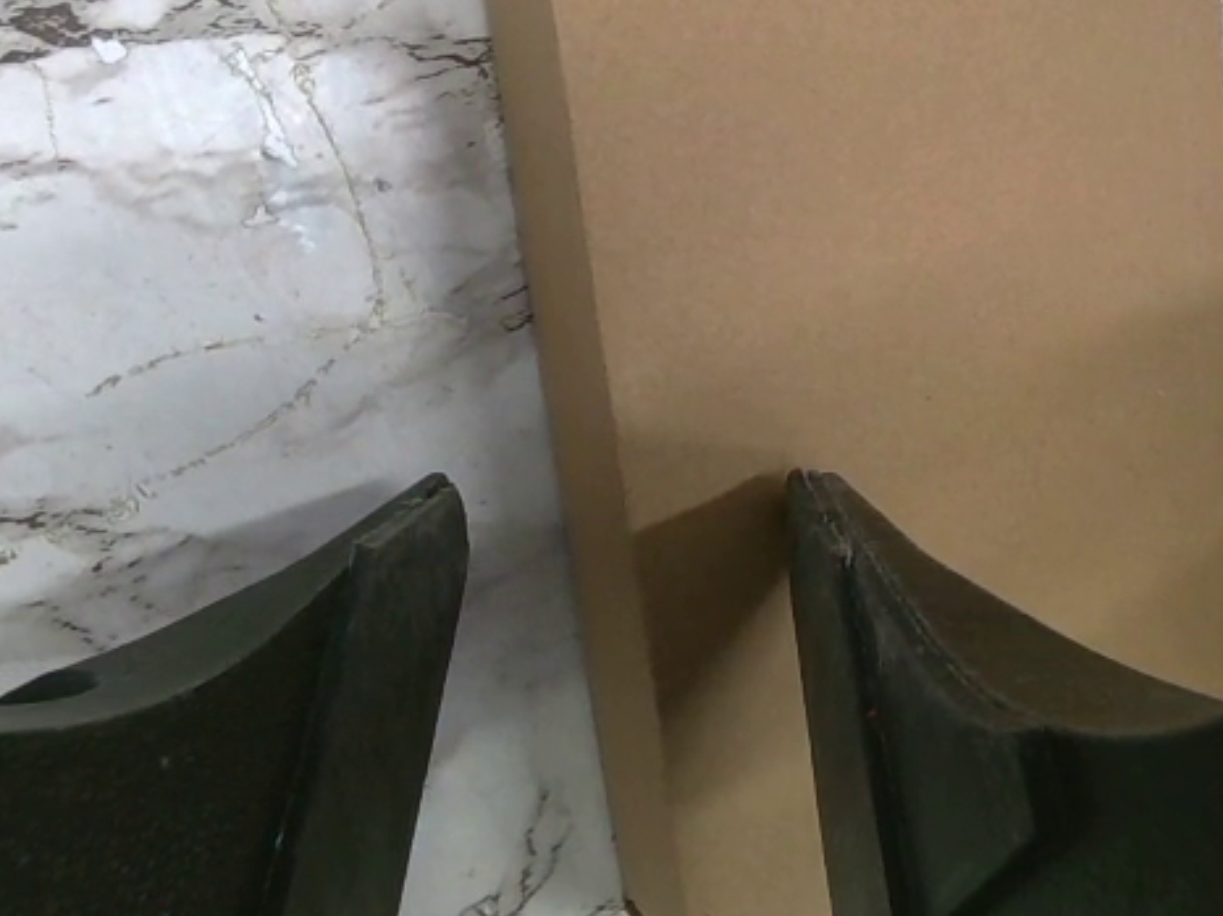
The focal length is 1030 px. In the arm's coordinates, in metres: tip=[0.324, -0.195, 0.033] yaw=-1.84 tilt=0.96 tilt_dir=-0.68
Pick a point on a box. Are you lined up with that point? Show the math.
Box: at (859, 45)
Going straight down, the gripper lands at: (623, 495)
Error right in the picture ≈ 0.032 m
Error up in the picture ≈ 0.065 m
Picture right, in the arm's axes = (cos(yaw), sin(yaw)) = (cos(-1.84), sin(-1.84)) = (-0.266, -0.964)
Picture up, in the arm's axes = (-sin(yaw), cos(yaw)) = (0.964, -0.266)
Move = error right · picture right + error up · picture up = 0.032 · (-0.266, -0.964) + 0.065 · (0.964, -0.266) = (0.054, -0.048) m
Target = tip + move = (0.324, -0.195) + (0.054, -0.048) = (0.378, -0.243) m
Distance to move = √(0.054² + (-0.048)²) = 0.072 m
Lined up (within 0.02 m)? 0.072 ≥ 0.02, so no
